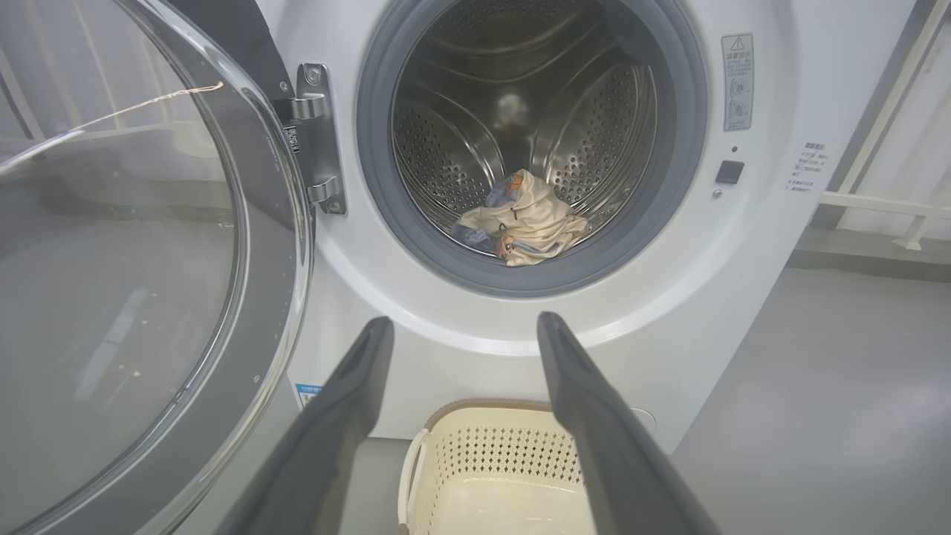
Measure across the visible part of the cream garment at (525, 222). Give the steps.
Real span: about 10.9 cm
Opposite edges: (496, 253), (554, 193)
Span in pixels = sqrt((554 - 496)^2 + (253 - 193)^2) = 83 px
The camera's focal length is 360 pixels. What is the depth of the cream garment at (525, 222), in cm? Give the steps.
Depth = focal length * real span / span in pixels = 360 * 10.9 / 83 = 47.3 cm
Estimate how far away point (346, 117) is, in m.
0.34
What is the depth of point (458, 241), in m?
0.48
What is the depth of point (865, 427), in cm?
67.3
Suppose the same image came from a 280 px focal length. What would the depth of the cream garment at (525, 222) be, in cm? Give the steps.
Depth = focal length * real span / span in pixels = 280 * 10.9 / 83 = 36.8 cm
